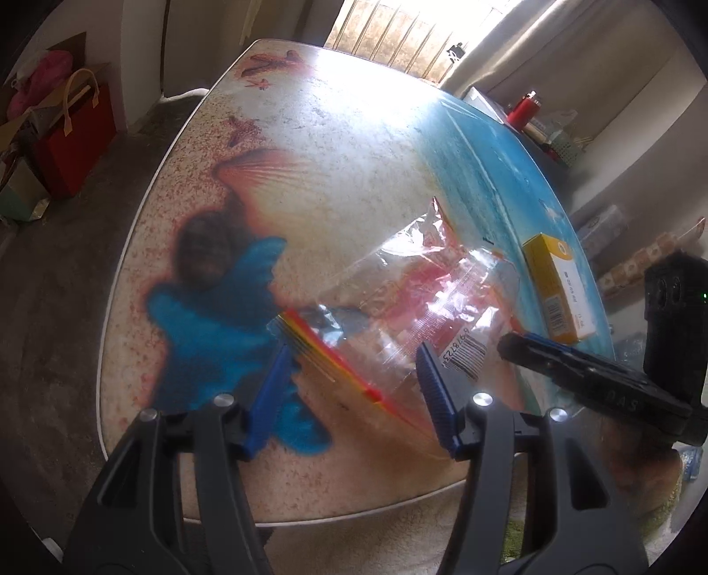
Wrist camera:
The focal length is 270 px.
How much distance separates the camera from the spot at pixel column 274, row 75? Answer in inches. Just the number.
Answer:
9.5
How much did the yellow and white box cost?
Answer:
Can't tell from the photo
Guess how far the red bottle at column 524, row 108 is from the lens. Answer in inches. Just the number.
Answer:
29.7
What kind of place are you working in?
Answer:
You're indoors, at a table in a room with a barred window.
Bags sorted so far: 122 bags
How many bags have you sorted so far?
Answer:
122 bags
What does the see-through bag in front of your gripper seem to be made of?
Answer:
Clear plastic
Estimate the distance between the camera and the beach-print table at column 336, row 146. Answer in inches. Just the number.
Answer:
8.3
